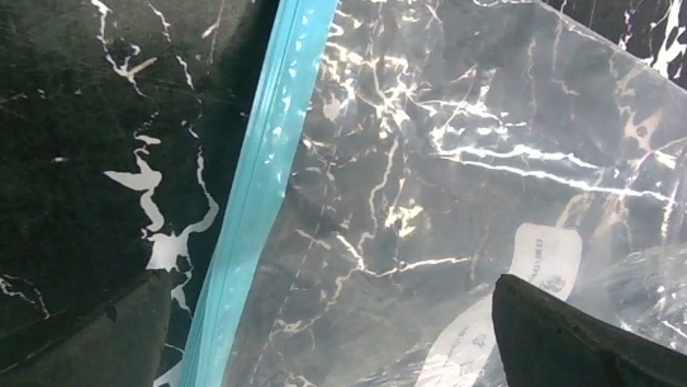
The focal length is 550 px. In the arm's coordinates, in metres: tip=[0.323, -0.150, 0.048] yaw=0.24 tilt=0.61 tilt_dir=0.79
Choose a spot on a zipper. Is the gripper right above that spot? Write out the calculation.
Zipper: at (268, 199)
Spot straight below the gripper: (279, 228)
Gap right in the picture ≈ -0.003 m
Gap up in the picture ≈ 0.012 m
Picture right, in the arm's axes = (cos(yaw), sin(yaw)) = (cos(0.24), sin(0.24)) = (0.971, 0.238)
Picture up, in the arm's axes = (-sin(yaw), cos(yaw)) = (-0.238, 0.971)
Move = gap right * picture right + gap up * picture up = -0.003 * (0.971, 0.238) + 0.012 * (-0.238, 0.971) = (-0.006, 0.011) m
Target = tip + move = (0.323, -0.150) + (-0.006, 0.011) = (0.317, -0.139) m
Distance to move = sqrt((-0.006)^2 + 0.011^2) = 0.013 m
Lined up (within 0.02 m)? 0.013 < 0.02, so yes
